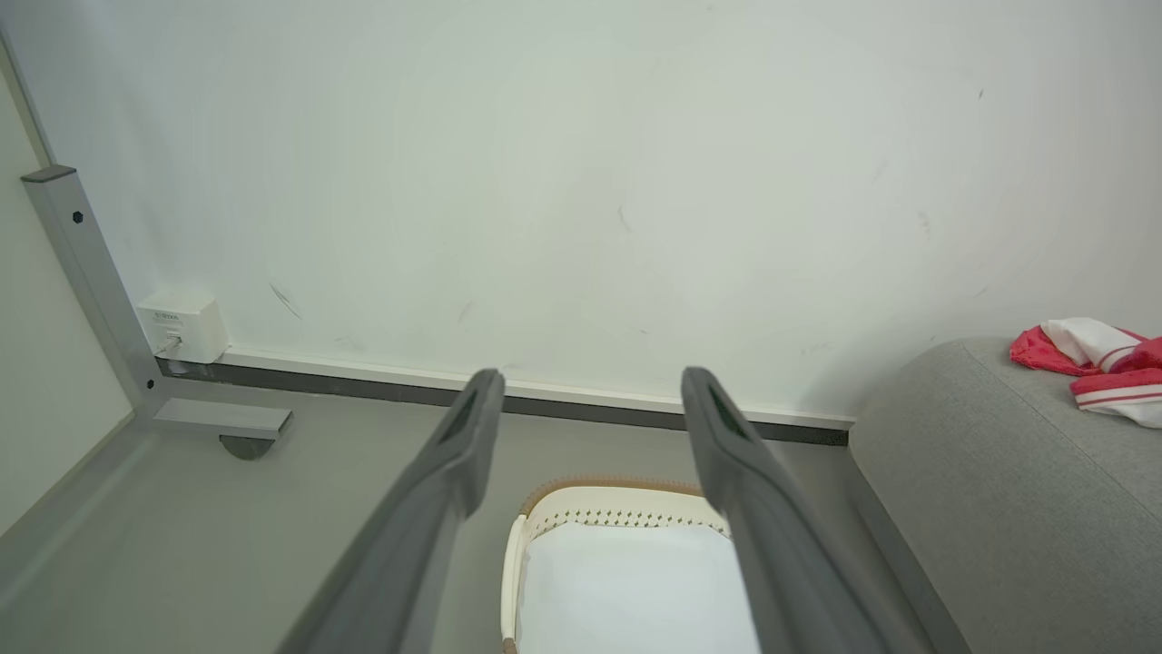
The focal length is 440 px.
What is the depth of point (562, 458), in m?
0.720
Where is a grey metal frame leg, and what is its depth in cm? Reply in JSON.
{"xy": [92, 273], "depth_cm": 44.9}
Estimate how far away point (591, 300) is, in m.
0.667
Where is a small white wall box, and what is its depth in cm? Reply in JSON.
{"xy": [182, 326], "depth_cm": 61.2}
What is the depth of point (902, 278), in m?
0.659
